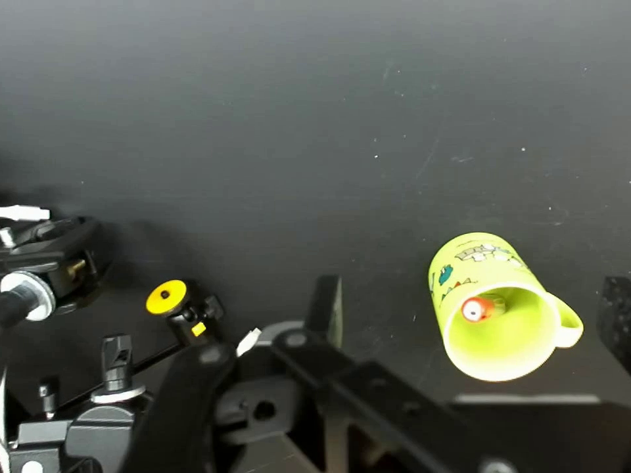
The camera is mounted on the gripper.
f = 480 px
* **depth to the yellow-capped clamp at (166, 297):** 40.2 cm
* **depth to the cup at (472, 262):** 37.3 cm
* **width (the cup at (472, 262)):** 12.2 cm
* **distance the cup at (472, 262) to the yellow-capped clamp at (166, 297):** 25.3 cm
